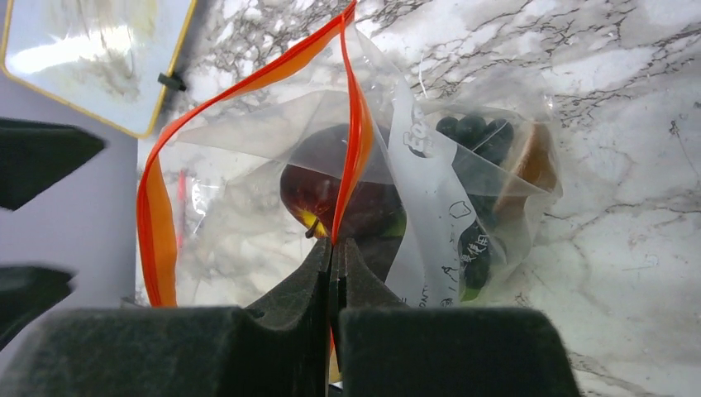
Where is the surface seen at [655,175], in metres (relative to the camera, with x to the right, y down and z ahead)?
(0.193, -0.016, 0.226)

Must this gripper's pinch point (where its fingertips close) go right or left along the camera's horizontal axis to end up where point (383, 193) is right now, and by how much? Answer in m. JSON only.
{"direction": "right", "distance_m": 0.022}

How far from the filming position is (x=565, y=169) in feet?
0.834

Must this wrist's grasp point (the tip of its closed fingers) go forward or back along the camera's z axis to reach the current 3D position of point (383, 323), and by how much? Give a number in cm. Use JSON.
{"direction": "back", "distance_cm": 11.6}

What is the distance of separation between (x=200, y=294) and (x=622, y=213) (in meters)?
0.501

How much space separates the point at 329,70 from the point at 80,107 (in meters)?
0.407

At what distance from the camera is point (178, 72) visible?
54.0cm

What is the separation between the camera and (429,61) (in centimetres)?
31.3

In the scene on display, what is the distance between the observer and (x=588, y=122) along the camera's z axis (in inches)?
9.69

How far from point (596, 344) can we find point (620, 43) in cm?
20.4

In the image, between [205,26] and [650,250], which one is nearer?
[650,250]

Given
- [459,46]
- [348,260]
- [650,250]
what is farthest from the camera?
[459,46]

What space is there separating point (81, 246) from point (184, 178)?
0.237 meters

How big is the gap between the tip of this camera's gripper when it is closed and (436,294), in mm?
53

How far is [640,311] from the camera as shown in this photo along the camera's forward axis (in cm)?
23.0

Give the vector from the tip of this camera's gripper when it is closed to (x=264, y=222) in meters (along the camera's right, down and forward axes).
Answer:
(-0.100, 0.008, 0.284)

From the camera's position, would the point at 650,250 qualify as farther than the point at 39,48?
No

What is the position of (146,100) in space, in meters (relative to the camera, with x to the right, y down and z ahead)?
(-0.305, -0.149, 0.525)

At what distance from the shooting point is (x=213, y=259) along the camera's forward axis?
49.2 cm

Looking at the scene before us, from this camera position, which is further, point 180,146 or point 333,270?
point 180,146

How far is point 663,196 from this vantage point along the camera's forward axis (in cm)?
22.3

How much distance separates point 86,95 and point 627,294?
67.4 cm

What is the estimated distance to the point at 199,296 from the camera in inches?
20.22

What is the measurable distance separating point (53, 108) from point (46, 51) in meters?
0.095

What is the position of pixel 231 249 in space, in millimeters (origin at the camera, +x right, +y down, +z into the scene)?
(-159, 63, 470)

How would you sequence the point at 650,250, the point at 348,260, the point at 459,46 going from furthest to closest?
the point at 459,46
the point at 650,250
the point at 348,260

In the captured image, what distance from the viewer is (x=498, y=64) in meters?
0.280
